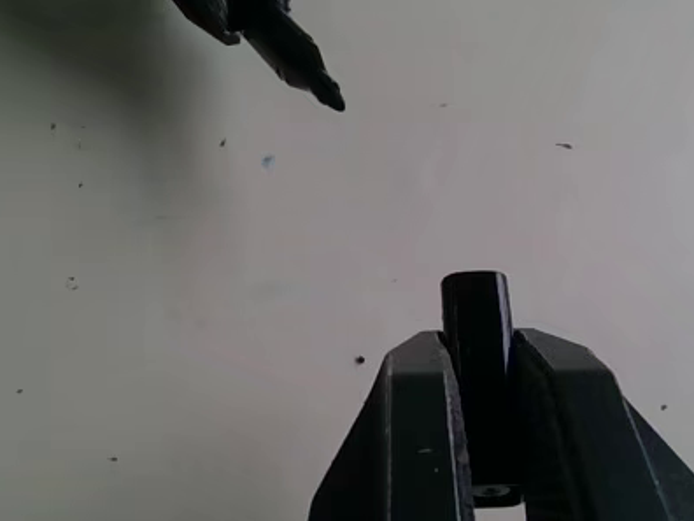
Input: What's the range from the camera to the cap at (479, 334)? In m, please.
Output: 0.093 m.
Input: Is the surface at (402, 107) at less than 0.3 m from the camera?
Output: Yes.
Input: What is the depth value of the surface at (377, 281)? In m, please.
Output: 0.162 m.
